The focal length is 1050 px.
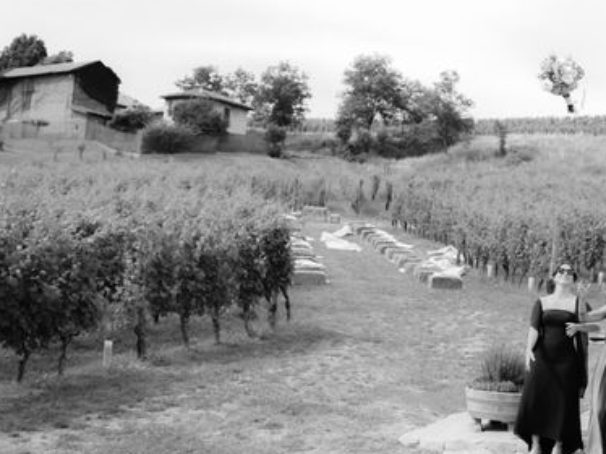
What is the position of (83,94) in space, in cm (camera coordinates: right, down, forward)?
(-1375, -827, 6723)

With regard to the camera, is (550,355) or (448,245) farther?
(448,245)

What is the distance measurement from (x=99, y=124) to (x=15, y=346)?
172 ft

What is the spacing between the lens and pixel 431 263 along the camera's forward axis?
28.1 meters

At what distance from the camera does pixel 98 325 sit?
1533 centimetres

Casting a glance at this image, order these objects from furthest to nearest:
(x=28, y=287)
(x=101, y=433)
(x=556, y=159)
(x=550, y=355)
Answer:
(x=556, y=159), (x=28, y=287), (x=101, y=433), (x=550, y=355)

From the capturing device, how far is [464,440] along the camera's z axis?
1064cm

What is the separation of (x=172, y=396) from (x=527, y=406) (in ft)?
19.0

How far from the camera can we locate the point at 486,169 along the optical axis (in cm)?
6757

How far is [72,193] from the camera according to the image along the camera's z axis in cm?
2273

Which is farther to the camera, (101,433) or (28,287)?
(28,287)

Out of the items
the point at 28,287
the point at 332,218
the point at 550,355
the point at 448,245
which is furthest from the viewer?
the point at 332,218

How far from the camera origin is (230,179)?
4360 centimetres

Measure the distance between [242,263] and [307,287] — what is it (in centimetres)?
586

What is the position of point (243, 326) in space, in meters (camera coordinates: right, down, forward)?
(-1.07, 1.80, 19.01)

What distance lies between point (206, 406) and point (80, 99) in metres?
56.1

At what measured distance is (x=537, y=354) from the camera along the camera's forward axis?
914 centimetres

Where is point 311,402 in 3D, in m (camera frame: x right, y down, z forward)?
(0.11, 2.22, 13.19)

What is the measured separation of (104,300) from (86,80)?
179 ft

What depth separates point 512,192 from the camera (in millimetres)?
44668

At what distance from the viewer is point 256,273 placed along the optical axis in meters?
18.4

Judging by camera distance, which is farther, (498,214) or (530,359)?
(498,214)

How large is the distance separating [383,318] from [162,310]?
5.24m
